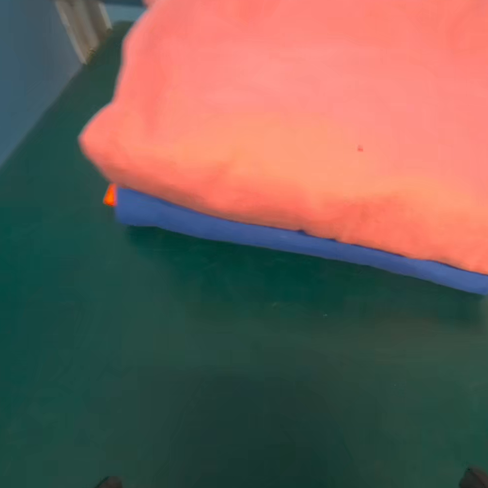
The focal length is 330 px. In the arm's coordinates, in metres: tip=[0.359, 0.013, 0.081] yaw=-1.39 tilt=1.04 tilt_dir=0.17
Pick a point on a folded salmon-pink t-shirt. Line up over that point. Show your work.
Folded salmon-pink t-shirt: pixel (324, 123)
Where the gripper would land: (284, 487)
Offset right in the image: about 0.018 m
Offset up in the image: about 0.139 m
Image right, in the arm's axes = (cos(yaw), sin(yaw)) = (cos(-1.39), sin(-1.39)) = (0.180, -0.984)
Image up, in the arm's axes = (-sin(yaw), cos(yaw)) = (0.984, 0.180)
Move = offset right * image right + offset up * image up = 0.018 * (0.180, -0.984) + 0.139 * (0.984, 0.180) = (0.140, 0.007) m
Goal = tip + move = (0.359, 0.013) + (0.140, 0.007) = (0.499, 0.020) m
Distance to move = sqrt(0.140^2 + 0.007^2) = 0.140 m
Lined up before moving (within 0.02 m)? 0.140 >= 0.02, so no
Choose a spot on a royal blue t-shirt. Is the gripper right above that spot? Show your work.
Royal blue t-shirt: pixel (284, 240)
Where the gripper would land: (284, 487)
Offset right in the image: about -0.001 m
Offset up in the image: about 0.117 m
Image right, in the arm's axes = (cos(yaw), sin(yaw)) = (cos(-1.39), sin(-1.39)) = (0.180, -0.984)
Image up, in the arm's axes = (-sin(yaw), cos(yaw)) = (0.984, 0.180)
Move = offset right * image right + offset up * image up = -0.001 * (0.180, -0.984) + 0.117 * (0.984, 0.180) = (0.115, 0.022) m
Goal = tip + move = (0.359, 0.013) + (0.115, 0.022) = (0.474, 0.035) m
Distance to move = sqrt(0.115^2 + 0.022^2) = 0.117 m
Lined up (within 0.02 m)? 0.117 >= 0.02, so no
